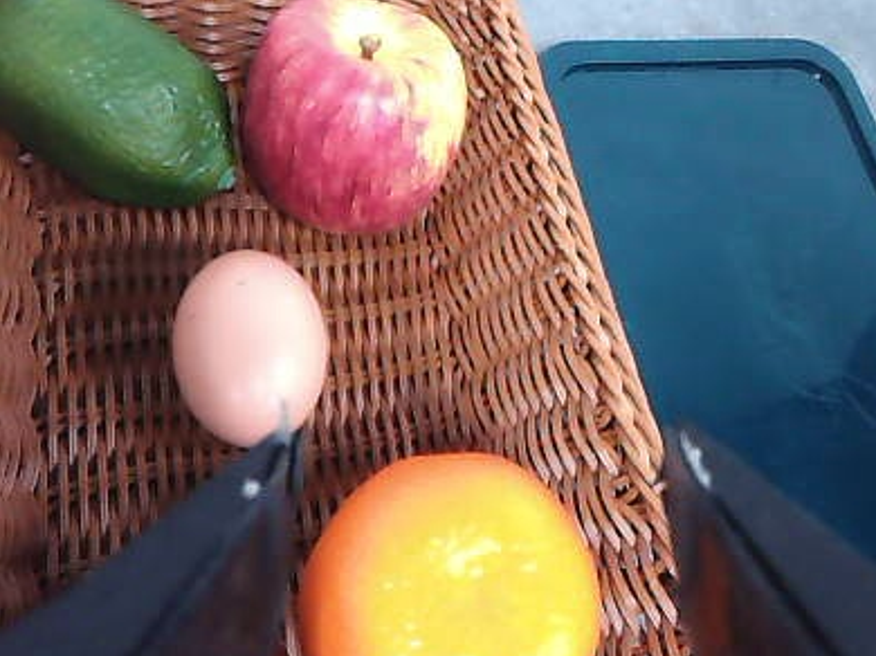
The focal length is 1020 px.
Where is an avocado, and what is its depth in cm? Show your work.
Pixel: (104, 95)
Edges: (58, 165), (159, 28)
Apparent span = √((159 − 58)² + (165 − 28)²) = 170 px
Real span ≈ 5.1 cm
Depth = focal length × real span ÷ apparent span = 1020 × 5.1 ÷ 170 = 30.6 cm
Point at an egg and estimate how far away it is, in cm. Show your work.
Pixel: (248, 344)
Edges: (177, 374), (323, 315)
Apparent span = √((323 − 177)² + (374 − 315)²) = 157 px
Real span ≈ 4.3 cm
Depth = focal length × real span ÷ apparent span = 1020 × 4.3 ÷ 157 = 27.9 cm
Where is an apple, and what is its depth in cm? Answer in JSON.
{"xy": [353, 108], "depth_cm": 29.9}
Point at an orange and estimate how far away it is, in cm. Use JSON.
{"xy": [450, 600], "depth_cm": 24.6}
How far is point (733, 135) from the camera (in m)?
0.448
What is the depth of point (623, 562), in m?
0.286
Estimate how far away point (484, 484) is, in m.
0.265
